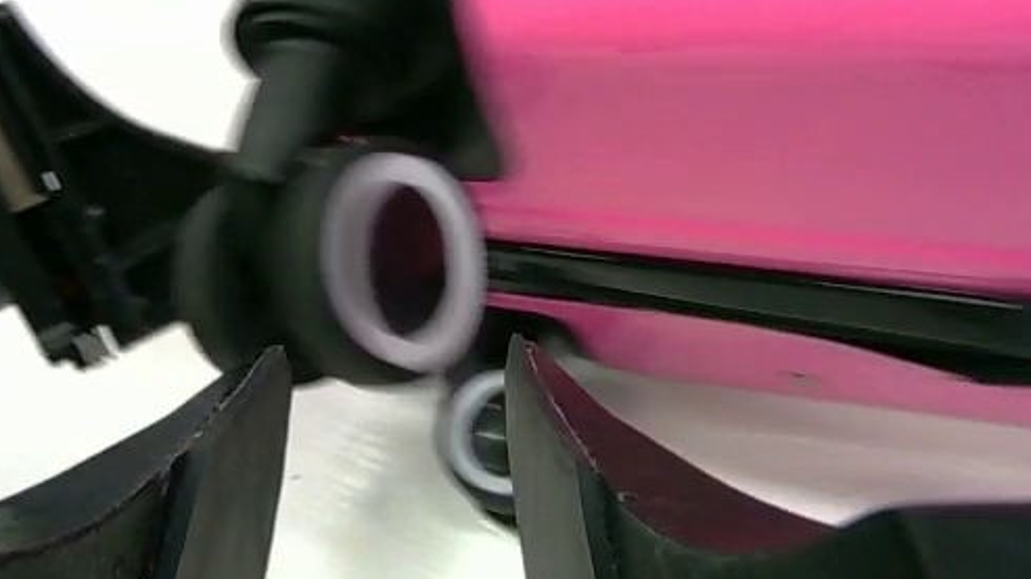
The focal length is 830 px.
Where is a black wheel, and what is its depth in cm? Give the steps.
Position in the image: (375, 243)
Edge pixels: (374, 143), (374, 383)
Span in the image = 383 - 143 = 240 px
Physical span ≈ 4.9 cm
Distance from the camera = focal length × physical span / span in the image = 830 × 4.9 / 240 = 16.9 cm
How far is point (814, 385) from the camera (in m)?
0.288
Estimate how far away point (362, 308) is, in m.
0.160
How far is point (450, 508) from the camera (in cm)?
32.7
